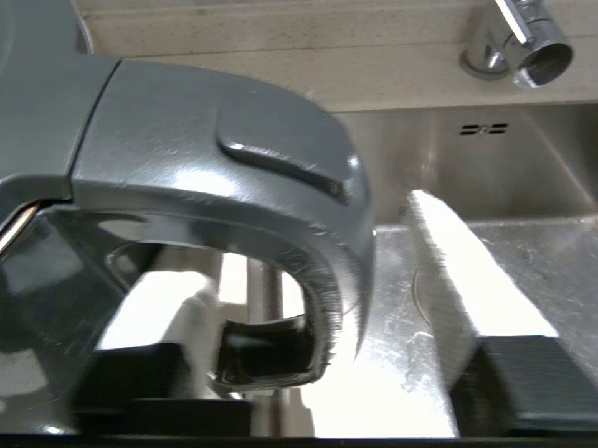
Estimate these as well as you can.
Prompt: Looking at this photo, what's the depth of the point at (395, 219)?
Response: 57.3 centimetres

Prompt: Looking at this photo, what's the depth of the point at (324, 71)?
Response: 43.9 centimetres

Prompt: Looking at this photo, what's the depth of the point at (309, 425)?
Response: 44.6 centimetres

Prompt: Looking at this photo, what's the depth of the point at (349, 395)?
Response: 46.7 centimetres

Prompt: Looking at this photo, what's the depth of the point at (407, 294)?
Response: 53.3 centimetres

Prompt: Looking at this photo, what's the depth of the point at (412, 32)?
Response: 45.0 centimetres

